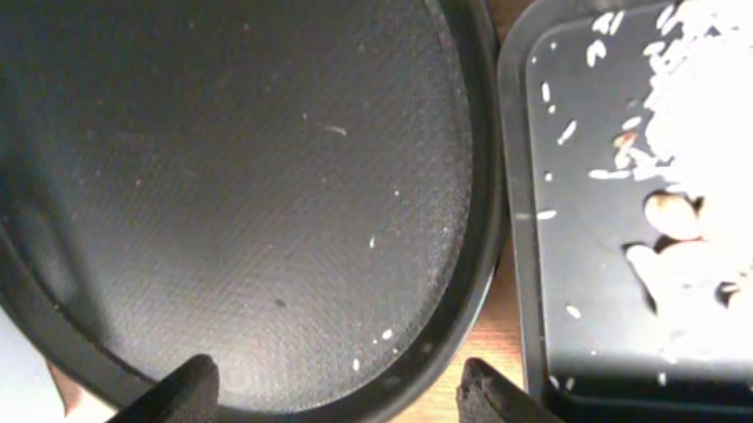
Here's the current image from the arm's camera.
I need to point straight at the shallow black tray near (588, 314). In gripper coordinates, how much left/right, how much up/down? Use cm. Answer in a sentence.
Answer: To line the gripper up with the shallow black tray near (588, 314) in its own frame, it should move 11.1 cm to the right and 5.0 cm down.
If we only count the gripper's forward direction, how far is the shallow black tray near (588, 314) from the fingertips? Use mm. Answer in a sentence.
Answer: The fingertips would draw level with the shallow black tray near (588, 314) after a forward move of 89 mm.
